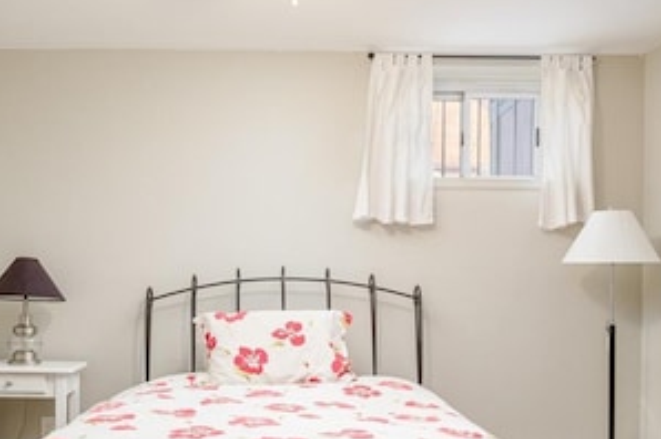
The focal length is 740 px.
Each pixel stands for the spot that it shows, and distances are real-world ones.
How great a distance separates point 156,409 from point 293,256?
63.6 inches

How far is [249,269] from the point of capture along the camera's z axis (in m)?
3.90

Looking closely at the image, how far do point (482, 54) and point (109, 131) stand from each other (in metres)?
2.03

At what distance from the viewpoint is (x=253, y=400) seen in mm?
2651

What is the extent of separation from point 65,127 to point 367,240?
1711mm

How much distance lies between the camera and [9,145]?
3868 millimetres

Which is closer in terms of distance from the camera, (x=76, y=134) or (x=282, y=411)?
(x=282, y=411)

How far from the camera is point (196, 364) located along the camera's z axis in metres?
3.81

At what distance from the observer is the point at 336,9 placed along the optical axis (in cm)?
347

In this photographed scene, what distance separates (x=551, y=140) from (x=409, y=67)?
0.85 meters

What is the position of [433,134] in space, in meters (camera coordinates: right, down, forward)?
(0.55, -0.45, 4.16)

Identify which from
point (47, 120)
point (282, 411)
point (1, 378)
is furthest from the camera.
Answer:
point (47, 120)

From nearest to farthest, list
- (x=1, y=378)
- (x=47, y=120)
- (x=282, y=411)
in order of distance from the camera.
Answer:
(x=282, y=411), (x=1, y=378), (x=47, y=120)

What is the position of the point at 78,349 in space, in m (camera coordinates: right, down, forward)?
(-1.34, 0.69, 3.77)

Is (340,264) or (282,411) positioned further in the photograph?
(340,264)

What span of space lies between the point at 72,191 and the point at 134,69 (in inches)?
28.5

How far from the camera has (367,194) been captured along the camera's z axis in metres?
3.94

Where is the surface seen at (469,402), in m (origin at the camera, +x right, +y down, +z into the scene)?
(0.75, 0.99, 3.94)

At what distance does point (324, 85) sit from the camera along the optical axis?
4.05 metres

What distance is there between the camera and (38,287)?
343 cm

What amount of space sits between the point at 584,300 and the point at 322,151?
1625mm

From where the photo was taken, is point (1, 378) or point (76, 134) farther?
point (76, 134)

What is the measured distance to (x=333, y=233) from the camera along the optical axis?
397cm
